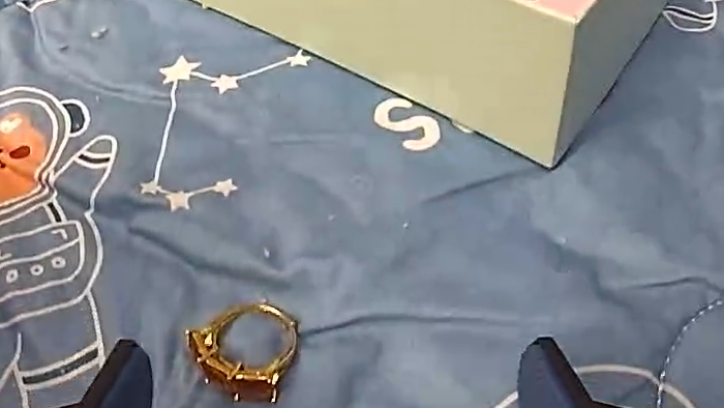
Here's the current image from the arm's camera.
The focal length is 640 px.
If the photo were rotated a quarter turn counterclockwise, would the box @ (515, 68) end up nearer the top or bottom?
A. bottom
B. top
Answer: B
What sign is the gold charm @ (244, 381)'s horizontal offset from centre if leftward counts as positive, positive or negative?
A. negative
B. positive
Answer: B
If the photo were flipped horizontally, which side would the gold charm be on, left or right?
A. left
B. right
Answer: B
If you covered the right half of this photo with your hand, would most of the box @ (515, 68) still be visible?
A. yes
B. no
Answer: B
